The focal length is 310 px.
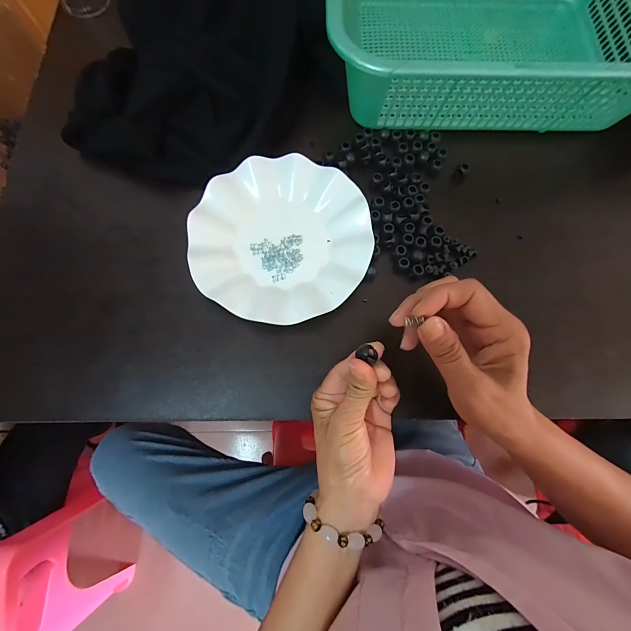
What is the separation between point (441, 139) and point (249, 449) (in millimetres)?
913

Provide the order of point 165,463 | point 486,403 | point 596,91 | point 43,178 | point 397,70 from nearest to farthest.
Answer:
point 486,403 → point 397,70 → point 596,91 → point 43,178 → point 165,463

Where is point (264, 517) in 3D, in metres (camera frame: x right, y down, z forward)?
(-0.068, 0.272, 0.414)

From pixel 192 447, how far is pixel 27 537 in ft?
0.994

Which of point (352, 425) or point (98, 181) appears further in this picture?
point (98, 181)

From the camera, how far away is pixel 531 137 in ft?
1.221

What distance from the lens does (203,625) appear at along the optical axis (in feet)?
4.516

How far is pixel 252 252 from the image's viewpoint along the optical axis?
32.8 cm

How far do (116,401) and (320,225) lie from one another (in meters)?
0.269

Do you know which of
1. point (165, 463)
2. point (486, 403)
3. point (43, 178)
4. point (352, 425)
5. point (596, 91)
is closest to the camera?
point (486, 403)

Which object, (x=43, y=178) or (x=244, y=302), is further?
(x=43, y=178)

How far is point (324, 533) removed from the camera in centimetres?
22.6

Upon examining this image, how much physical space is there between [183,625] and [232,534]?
1496 millimetres

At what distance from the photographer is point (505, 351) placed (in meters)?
0.203

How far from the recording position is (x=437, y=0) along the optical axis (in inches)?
16.68

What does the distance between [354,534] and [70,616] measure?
0.883 m

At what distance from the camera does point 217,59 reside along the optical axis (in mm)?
320

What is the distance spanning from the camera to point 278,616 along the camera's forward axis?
0.819 feet

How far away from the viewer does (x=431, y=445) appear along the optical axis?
17.39 inches

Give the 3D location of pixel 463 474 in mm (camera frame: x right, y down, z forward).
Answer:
(170, 183, 354)

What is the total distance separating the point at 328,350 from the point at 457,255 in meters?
0.173

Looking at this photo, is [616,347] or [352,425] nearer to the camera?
[352,425]

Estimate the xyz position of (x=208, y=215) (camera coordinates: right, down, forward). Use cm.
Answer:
(-11.3, -10.5, 32.4)
